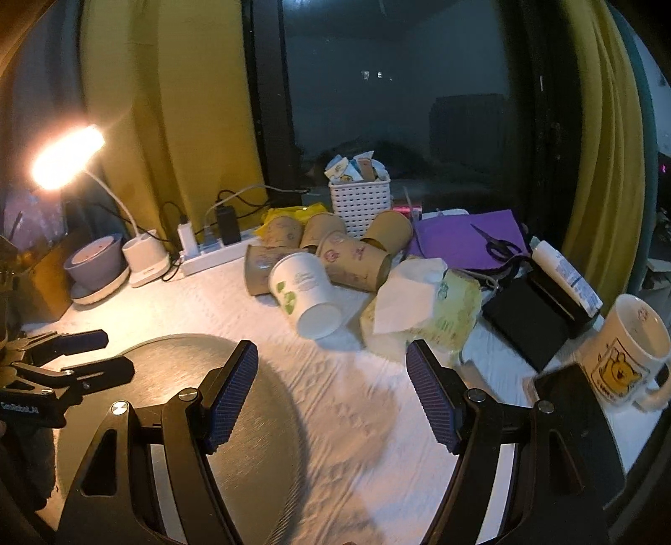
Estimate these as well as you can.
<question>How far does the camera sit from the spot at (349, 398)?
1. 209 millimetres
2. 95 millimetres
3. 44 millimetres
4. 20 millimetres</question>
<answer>1. 209 millimetres</answer>
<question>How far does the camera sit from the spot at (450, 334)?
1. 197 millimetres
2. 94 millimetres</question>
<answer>1. 197 millimetres</answer>
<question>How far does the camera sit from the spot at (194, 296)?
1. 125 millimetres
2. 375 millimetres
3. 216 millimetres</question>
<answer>2. 375 millimetres</answer>
